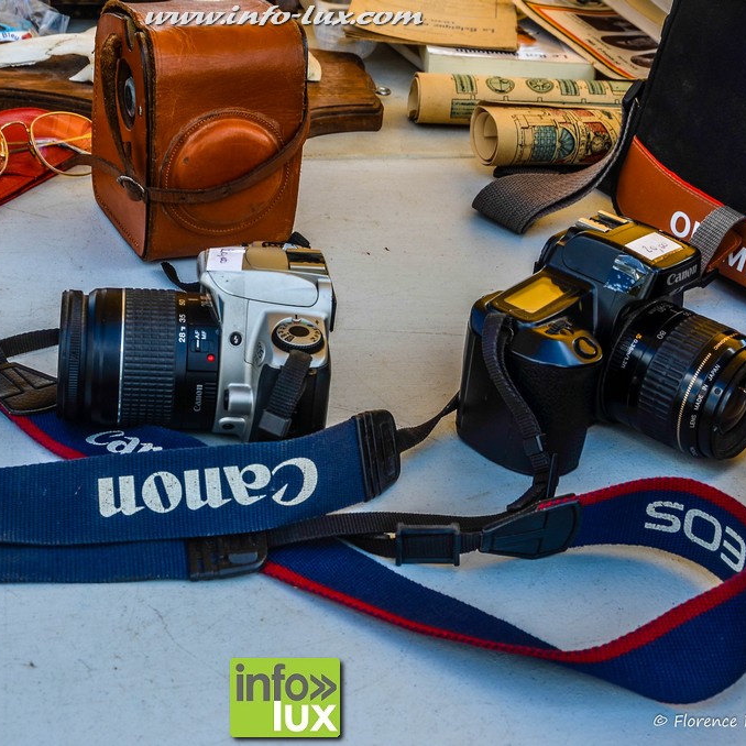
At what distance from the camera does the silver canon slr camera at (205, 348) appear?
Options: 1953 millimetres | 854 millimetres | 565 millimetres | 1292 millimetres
854 millimetres
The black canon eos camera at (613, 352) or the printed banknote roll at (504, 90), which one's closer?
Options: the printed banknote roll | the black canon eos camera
the black canon eos camera
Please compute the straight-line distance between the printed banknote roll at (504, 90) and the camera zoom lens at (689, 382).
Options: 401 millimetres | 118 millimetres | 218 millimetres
401 millimetres
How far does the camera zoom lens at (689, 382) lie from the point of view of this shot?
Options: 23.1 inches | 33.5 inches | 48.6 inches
33.5 inches
